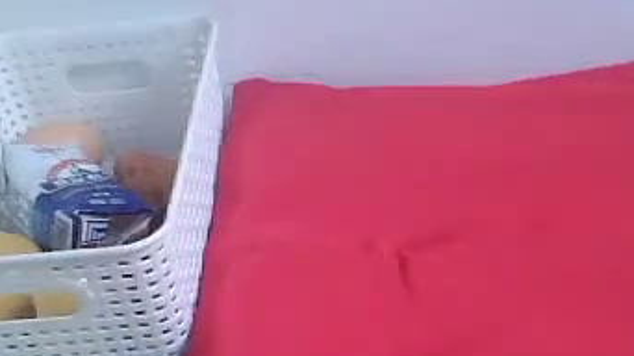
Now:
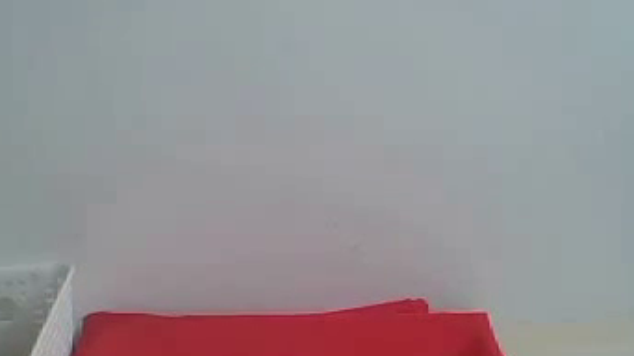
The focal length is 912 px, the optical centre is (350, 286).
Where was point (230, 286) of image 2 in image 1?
[415, 45]
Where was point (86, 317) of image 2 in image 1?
[237, 86]
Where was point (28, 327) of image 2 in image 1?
[170, 104]
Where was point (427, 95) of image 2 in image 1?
out of view
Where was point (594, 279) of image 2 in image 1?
out of view
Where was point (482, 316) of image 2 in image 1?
out of view
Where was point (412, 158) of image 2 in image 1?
out of view
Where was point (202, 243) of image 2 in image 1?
out of view
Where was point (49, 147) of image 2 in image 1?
out of view
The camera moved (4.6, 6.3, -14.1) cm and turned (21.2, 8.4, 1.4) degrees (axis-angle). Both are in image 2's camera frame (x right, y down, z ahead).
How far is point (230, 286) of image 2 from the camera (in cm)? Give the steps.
Match in image 1: (415, 45)
Lens distortion: small
Corrected for the turn = (415, 45) rotated by (-21.2, -8.4, -1.4) degrees = (278, 389)
Shift in y = 389 − 286 = 103 px
Pixels from centre = 389 − 286 = 103 px
Depth = (focal length × move down − pixels from centre × move ahead) ÷ shift = (912 × 6.3 − 103 × (-14.1)) ÷ 103 = (5745.6 − (-1452.3)) ÷ 103 = 7197.9 ÷ 103 = 69.9 cm
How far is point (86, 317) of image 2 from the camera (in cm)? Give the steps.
Match in image 1: (237, 86)
Lens distortion: small
Corrected for the turn = (237, 86) rotated by (-21.2, -8.4, -1.4) degrees = (98, 432)
Shift in y = 432 − 317 = 115 px
Pixels from centre = 432 − 286 = 146 px
Depth = (focal length × move down − pixels from centre × move ahead) ÷ shift = (912 × 6.3 − 146 × (-14.1)) ÷ 115 = (5745.6 − (-2058.6)) ÷ 115 = 7804.2 ÷ 115 = 67.9 cm
